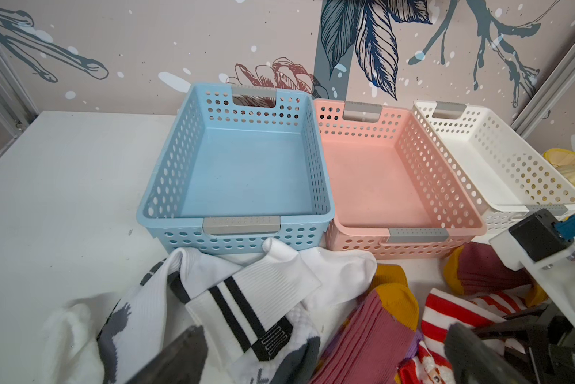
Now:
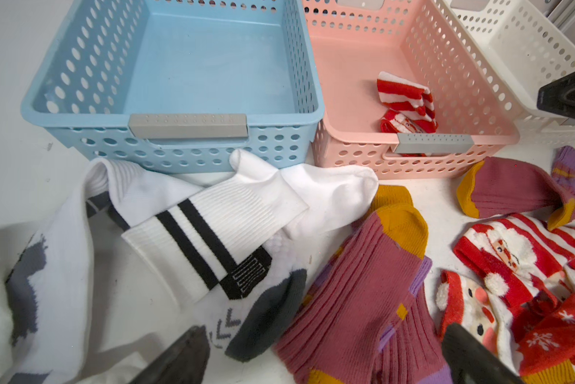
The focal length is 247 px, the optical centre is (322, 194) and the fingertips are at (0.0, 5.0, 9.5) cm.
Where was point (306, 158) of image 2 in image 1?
[320, 242]
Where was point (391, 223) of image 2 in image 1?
[388, 299]
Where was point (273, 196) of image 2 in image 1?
[295, 274]
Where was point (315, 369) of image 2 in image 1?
out of view
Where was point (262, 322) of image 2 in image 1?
[285, 382]
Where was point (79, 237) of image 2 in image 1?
[159, 307]
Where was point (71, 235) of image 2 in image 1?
[152, 305]
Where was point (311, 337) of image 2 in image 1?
out of view
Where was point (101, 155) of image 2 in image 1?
[173, 242]
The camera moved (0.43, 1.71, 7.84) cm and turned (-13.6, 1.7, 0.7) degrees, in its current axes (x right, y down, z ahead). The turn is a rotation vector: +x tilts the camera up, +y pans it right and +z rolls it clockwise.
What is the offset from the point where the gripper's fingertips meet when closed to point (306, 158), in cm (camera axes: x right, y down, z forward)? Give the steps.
Same point in image 1: (320, 242)
Lens distortion: small, but non-square pixels can throw off triangulation
Estimated depth: about 28.8 cm
Right of the camera: about -1.8 cm
Down from the camera: about -4.0 cm
From the fingertips = (right, down, depth) - fingertips = (-1.8, -4.0, 28.8) - (0.0, 5.0, 9.5) = (-1.8, -9.0, 19.3) cm
If I closed now, would that point be between the fingertips? no
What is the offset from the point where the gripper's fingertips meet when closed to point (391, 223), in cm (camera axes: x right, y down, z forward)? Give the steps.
Same point in image 1: (388, 299)
Lens distortion: small, but non-square pixels can throw off triangulation
Estimated depth: about 23.9 cm
Right of the camera: about 6.7 cm
Down from the camera: about 2.6 cm
From the fingertips = (right, down, depth) - fingertips = (6.7, 2.6, 23.9) - (0.0, 5.0, 9.5) = (6.7, -2.4, 14.4) cm
If I closed now, would that point be between the fingertips? no
